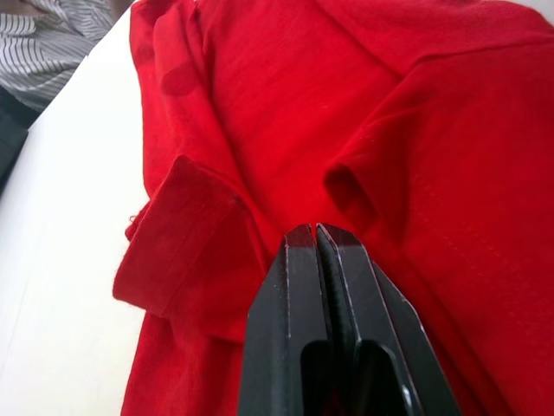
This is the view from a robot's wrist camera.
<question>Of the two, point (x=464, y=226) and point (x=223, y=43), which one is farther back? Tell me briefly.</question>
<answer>Of the pair point (x=464, y=226) and point (x=223, y=43), the one farther out is point (x=223, y=43).</answer>
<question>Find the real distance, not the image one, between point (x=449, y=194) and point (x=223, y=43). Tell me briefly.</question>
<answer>Between point (x=449, y=194) and point (x=223, y=43), the distance is 17.3 cm.</answer>
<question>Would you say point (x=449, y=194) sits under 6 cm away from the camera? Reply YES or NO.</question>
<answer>NO</answer>
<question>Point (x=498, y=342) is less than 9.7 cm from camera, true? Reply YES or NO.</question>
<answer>YES</answer>
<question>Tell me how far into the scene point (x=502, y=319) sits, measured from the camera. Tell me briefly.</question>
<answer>The distance between the lens and point (x=502, y=319) is 7.3 cm.</answer>
